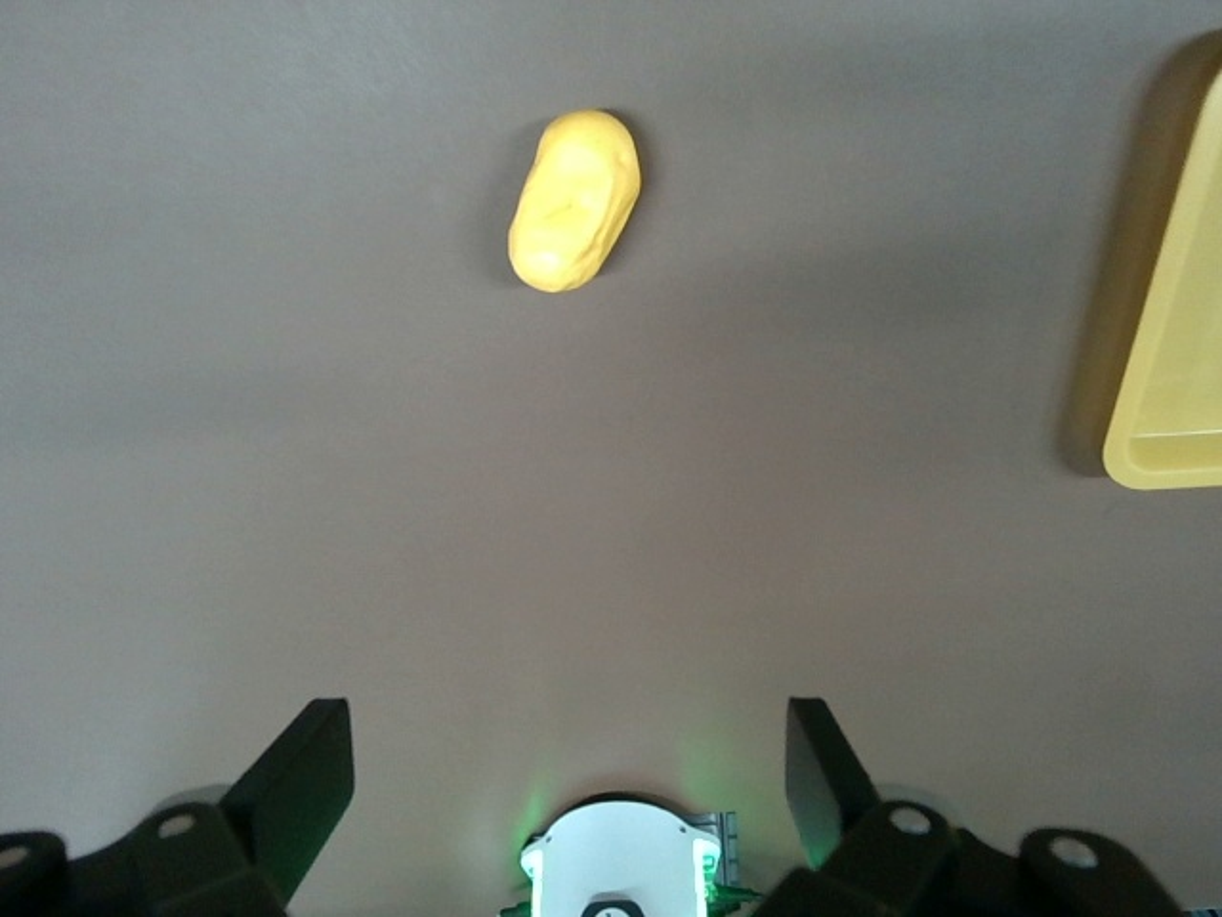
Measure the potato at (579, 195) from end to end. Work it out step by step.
Real span ≈ 9.3 cm
Endpoints: (546, 291), (608, 114)
Span in pixels = √((608 − 546)² + (291 − 114)²) = 188 px
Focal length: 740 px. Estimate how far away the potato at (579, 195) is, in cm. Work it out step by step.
Distance from the camera = focal length × real span ÷ span in pixels = 740 × 9.3 ÷ 188 = 36.6 cm
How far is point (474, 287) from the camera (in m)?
0.438
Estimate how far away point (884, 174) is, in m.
0.400
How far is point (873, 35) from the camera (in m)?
0.368
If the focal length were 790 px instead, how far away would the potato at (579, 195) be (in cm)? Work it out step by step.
Distance from the camera = focal length × real span ÷ span in pixels = 790 × 9.3 ÷ 188 = 39.1 cm
